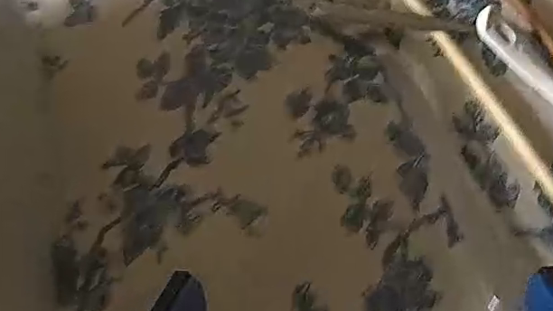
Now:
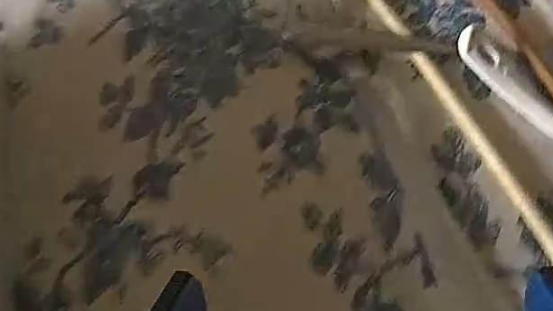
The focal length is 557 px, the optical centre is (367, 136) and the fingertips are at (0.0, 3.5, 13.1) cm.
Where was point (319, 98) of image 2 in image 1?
[348, 72]
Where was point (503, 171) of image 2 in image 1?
[520, 140]
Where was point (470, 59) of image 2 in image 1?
[488, 37]
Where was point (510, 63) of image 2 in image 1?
[525, 42]
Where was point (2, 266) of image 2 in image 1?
[40, 228]
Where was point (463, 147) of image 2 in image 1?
[482, 118]
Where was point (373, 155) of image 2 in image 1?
[400, 125]
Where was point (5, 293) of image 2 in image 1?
[44, 254]
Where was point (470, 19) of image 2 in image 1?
[486, 2]
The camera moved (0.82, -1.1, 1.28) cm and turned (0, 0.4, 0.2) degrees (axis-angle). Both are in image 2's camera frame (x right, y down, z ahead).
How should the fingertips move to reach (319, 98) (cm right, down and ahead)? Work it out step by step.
In image 1: (348, 72)
Lens distortion: small
Corrected for the turn = (348, 72) rotated by (0, -0.4, -0.2) degrees = (344, 72)
Disparity in y = 72 − 98 = -26 px
Pixels from centre = 72 − 136 = -64 px
Depth = (focal length × move down − pixels from centre × move ahead) / disparity = (557 × (-1.1) − (-64) × 1.28) / (-26) = (-612.7 − (-81.92)) / (-26) = -530.78 / (-26) = 20.4 cm
Right of the camera = (x − centre x) × depth / focal length = (319 − 367) × 20.4 / 557 = -1.8 cm
Down from the camera = (y − centre y) × depth / focal length = (98 − 136) × 20.4 / 557 = -1.4 cm
Offset = (right, down, depth) − fingertips = (-1.8, -1.4, 20.4) − (0.0, 3.5, 13.1) = (-1.8, -4.9, 7.3) cm
Between the fingers? no
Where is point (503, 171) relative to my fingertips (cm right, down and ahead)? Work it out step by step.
In image 1: (520, 140)
Lens distortion: small
Corrected for the turn = (520, 140) rotated by (0, -0.4, -0.2) degrees = (516, 139)
Disparity in y = 139 − 171 = -32 px
Pixels from centre = 139 − 136 = 3 px
Depth = (focal length × move down − pixels from centre × move ahead) / disparity = (557 × (-1.1) − 3 × 1.28) / (-32) = (-612.7 − 3.84) / (-32) = -616.54 / (-32) = 19.3 cm
Right of the camera = (x − centre x) × depth / focal length = (503 − 367) × 19.3 / 557 = 4.7 cm
Down from the camera = (y − centre y) × depth / focal length = (171 − 136) × 19.3 / 557 = 1.2 cm
Offset = (right, down, depth) − fingertips = (4.7, 1.2, 19.3) − (0.0, 3.5, 13.1) = (4.7, -2.3, 6.2) cm
Between the fingers? no
